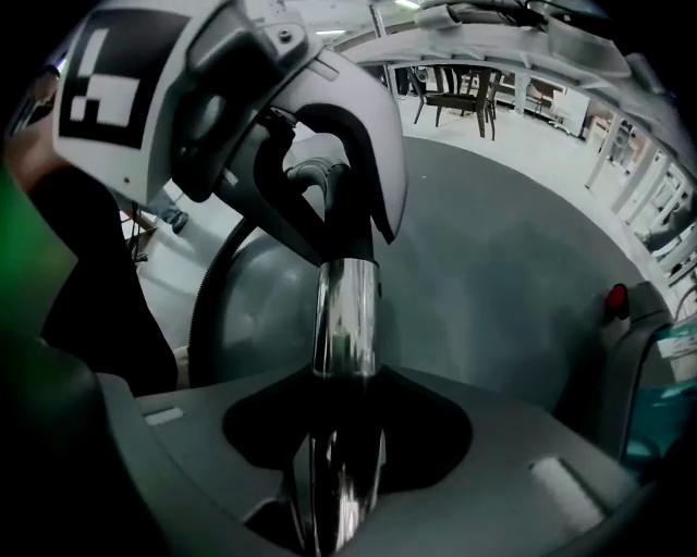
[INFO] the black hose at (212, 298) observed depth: 26.6 cm
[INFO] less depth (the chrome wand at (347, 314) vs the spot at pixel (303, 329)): the chrome wand at (347, 314)
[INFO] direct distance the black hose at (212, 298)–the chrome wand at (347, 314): 32.2 cm
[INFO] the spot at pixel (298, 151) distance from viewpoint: 60.1 cm
